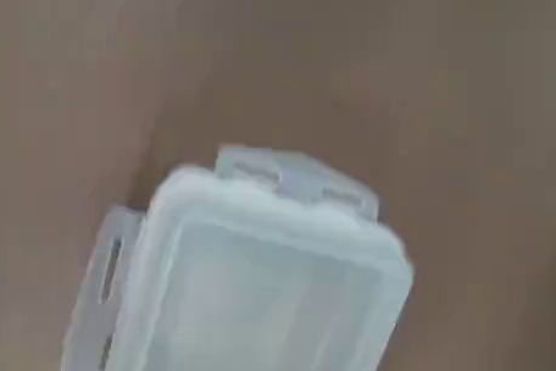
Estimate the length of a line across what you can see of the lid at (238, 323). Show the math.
Physical size ~ 22.2 cm
Opposite edges: (87, 278), (376, 365)
Apparent size = sqrt((376 - 87)**2 + (365 - 278)**2) = 302 px
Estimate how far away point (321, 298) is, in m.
0.389
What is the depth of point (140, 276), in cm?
24.8
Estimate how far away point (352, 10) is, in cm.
33.4
